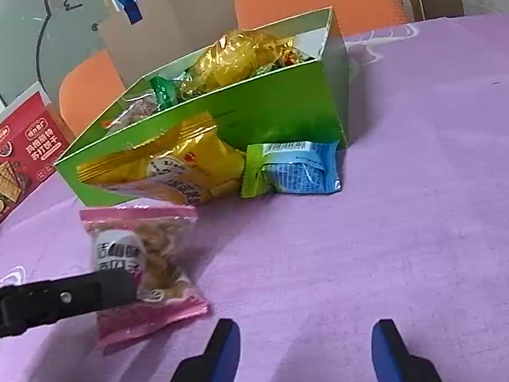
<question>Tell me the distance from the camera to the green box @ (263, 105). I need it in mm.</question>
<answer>Approximately 219 millimetres.</answer>
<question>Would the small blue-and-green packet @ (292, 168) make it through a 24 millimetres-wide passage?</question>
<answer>Nope.</answer>
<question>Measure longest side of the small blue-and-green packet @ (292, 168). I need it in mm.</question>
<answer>Approximately 63 millimetres.</answer>
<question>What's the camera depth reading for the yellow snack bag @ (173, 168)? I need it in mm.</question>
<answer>Approximately 174 millimetres.</answer>
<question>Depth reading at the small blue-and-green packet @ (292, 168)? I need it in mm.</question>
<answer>Approximately 211 millimetres.</answer>
